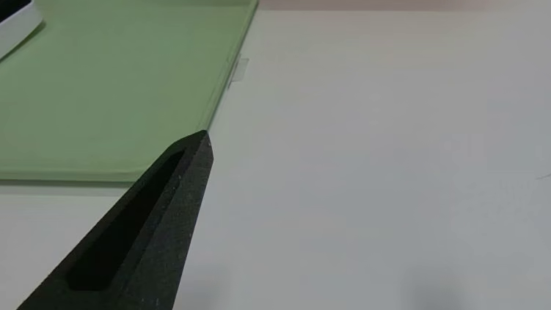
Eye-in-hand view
1. what is distance of the spot at pixel (242,26) to the camera
Give it in mm. Roughly is fine. Just the number.
395
2. Find the difference in distance from the camera, the spot at pixel (315,187) versus the spot at pixel (525,224). Give it in mm. Roughly is fine. Just the number.
37
3. What's the camera's distance to the spot at pixel (309,62) in mm? Roughly is fine. Just the number.
361
4. What is the distance between the camera and the spot at pixel (445,84) in mm? Roughly is fine. Just the number.
324
5. How much distance separates the camera from the spot at pixel (491,130) in mm? Roughly is fine. Just the number.
282
6. distance from the spot at pixel (242,26) to the spot at pixel (309,62) in mm? Roughly is fine. Just the number.
71
7. How far from the camera would you say the spot at pixel (304,242) is in mm? Roughly is fine. Just the number.
235
8. I'd like to know the distance between the spot at pixel (304,242) and the spot at pixel (525,224). Give it in mm. Roughly is fine. Just the number.
113
